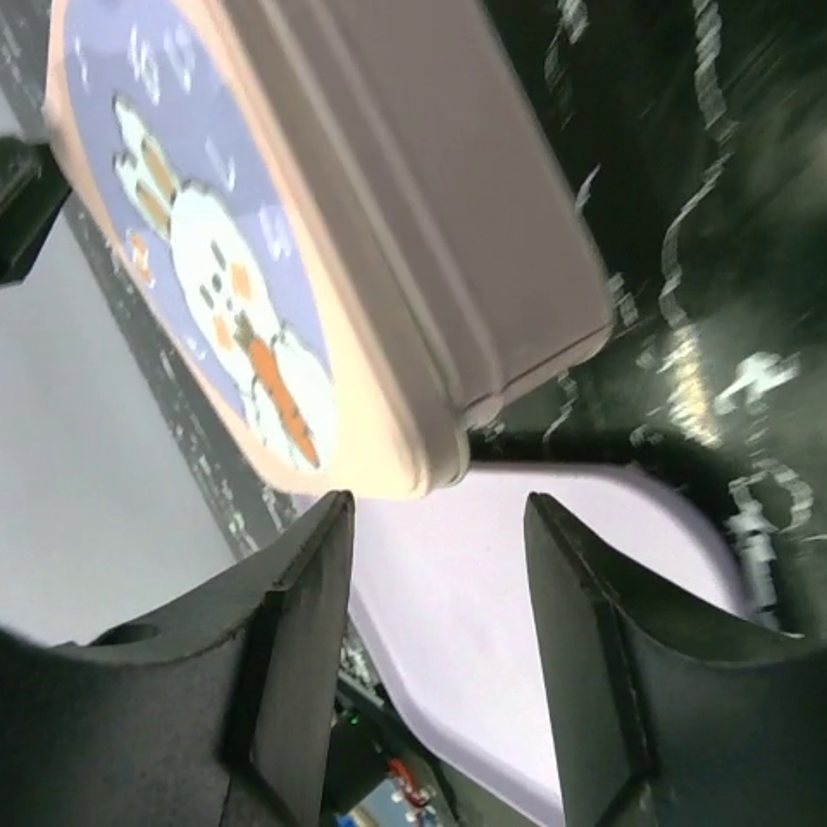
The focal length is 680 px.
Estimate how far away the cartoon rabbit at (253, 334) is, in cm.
20.6
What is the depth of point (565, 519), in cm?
12.5
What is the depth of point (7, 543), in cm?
67.3
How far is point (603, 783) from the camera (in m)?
0.08
